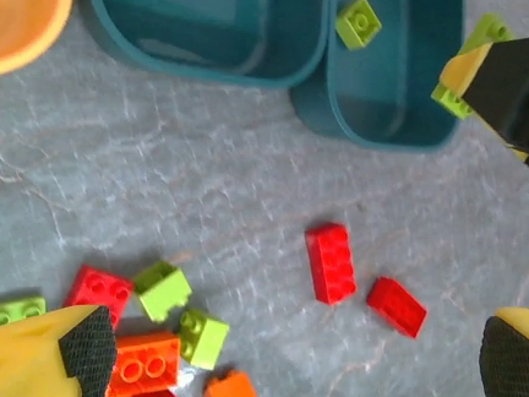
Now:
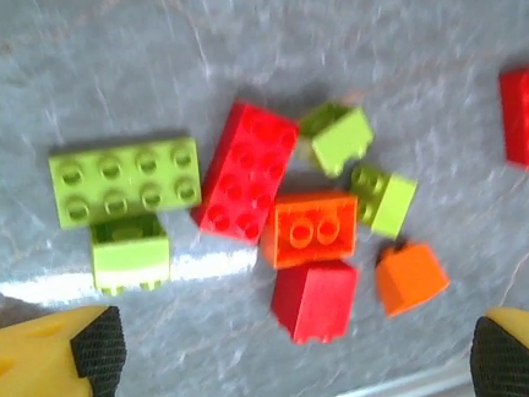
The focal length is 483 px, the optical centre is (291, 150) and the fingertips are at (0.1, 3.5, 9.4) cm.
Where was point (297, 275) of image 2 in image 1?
out of view
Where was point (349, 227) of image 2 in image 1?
[174, 362]
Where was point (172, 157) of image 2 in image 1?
[22, 313]
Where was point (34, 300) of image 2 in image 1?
out of view
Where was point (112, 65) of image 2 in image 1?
out of view
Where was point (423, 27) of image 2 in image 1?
[241, 199]
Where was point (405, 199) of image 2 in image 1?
[220, 337]
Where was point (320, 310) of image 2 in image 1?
out of view
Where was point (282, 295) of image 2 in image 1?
out of view
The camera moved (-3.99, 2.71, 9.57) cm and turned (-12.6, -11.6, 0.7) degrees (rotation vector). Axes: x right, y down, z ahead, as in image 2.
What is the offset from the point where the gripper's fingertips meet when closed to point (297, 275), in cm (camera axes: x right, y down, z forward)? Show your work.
In image 1: out of view, so can't triangulate
Depth by eye: about 25.1 cm
Right of the camera = (x - centre x) * depth / focal length = (297 - 291) * 25.1 / 483 = 0.3 cm
Down from the camera = (y - centre y) * depth / focal length = (275 - 150) * 25.1 / 483 = 6.5 cm
From the fingertips = (right, down, depth) - fingertips = (0.3, 6.5, 25.1) - (0.1, 3.5, 9.4) = (0.2, 3.0, 15.7) cm
If I closed now, would that point be between the fingertips? no
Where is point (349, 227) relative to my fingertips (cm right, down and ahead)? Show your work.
In image 1: (174, 362)
Lens distortion: small
Corrected for the turn = (174, 362) rotated by (12.6, 11.6, -0.7) degrees = (280, 241)
Parallax in x = 280 - 349 = -69 px
Pixels from centre = 280 - 291 = -11 px
Depth = (focal length * move right - pixels from centre * move ahead) / parallax = (483 * (-3.99) - (-11) * 9.57) / (-69) = (-1927.17 - (-105.27)) / (-69) = -1821.9 / (-69) = 26.4 cm
Right of the camera = (x - centre x) * depth / focal length = (349 - 291) * 26.4 / 483 = 3.2 cm
Down from the camera = (y - centre y) * depth / focal length = (227 - 150) * 26.4 / 483 = 4.2 cm
From the fingertips = (right, down, depth) - fingertips = (3.2, 4.2, 26.4) - (0.1, 3.5, 9.4) = (3.1, 0.7, 17.0) cm
If I closed now, would that point be between the fingertips? no
